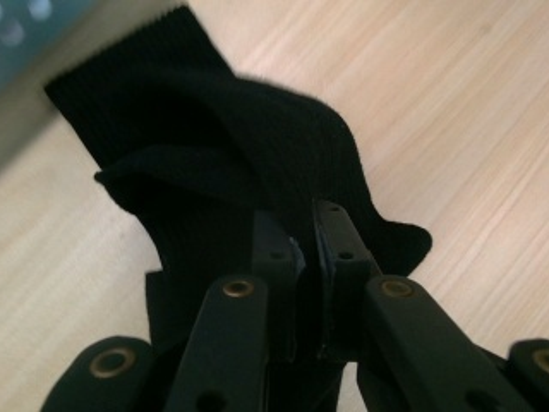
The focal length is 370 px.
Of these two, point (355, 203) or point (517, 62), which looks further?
point (517, 62)

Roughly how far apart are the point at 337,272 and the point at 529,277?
0.535 feet

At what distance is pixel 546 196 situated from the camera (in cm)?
19.6

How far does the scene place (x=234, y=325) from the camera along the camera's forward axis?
0.203 ft

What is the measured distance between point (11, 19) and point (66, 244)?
0.09 m

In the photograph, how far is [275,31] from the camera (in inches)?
7.01

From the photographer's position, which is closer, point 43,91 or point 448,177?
point 43,91

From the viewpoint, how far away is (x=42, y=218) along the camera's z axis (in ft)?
0.51

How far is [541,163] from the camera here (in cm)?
19.7

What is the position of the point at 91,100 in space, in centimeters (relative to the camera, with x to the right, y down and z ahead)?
(-8.1, -4.7, 16.1)

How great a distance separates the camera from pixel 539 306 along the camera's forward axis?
7.52 inches

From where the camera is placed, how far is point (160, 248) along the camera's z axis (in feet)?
0.53

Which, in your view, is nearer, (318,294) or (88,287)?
(318,294)

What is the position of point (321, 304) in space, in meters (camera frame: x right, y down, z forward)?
(0.011, 0.022, 0.084)

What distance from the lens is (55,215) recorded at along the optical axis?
6.20 inches

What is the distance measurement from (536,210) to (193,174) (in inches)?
6.84

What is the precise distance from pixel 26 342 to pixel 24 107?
10.1cm
